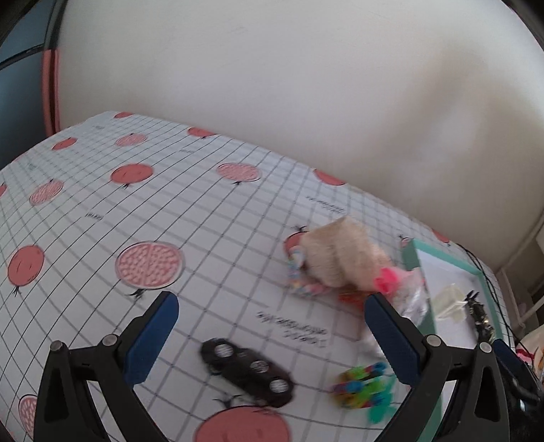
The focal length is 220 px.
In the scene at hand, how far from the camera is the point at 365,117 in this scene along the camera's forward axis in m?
0.386

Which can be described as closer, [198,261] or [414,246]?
[198,261]

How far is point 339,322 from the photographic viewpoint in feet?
0.633

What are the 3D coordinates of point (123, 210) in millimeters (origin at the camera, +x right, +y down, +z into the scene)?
(-182, -14, 227)

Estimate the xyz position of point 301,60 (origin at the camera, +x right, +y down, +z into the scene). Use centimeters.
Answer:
(6.1, -33.0, 36.2)

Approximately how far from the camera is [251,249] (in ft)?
0.772

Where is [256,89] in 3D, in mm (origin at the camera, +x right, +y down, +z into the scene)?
(-34, -293, 424)

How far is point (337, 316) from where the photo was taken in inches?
7.75

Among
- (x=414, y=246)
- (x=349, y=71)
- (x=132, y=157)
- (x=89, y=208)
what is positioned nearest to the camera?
(x=89, y=208)

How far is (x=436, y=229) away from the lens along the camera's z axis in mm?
446

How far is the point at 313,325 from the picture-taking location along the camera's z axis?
0.185m

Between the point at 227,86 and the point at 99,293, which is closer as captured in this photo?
the point at 99,293

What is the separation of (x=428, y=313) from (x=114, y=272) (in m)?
0.342

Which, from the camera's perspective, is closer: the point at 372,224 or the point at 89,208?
the point at 89,208

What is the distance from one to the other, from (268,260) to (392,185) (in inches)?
14.55

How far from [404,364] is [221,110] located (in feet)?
1.820

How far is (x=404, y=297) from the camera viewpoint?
0.502 feet

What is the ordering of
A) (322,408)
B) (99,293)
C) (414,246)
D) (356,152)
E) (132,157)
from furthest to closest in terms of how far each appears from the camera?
(356,152), (132,157), (414,246), (99,293), (322,408)

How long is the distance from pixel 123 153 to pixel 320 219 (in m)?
0.361

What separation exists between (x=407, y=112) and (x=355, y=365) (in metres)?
0.446

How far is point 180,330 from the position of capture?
0.152 metres

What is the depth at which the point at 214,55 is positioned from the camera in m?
0.399

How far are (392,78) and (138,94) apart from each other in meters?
0.690
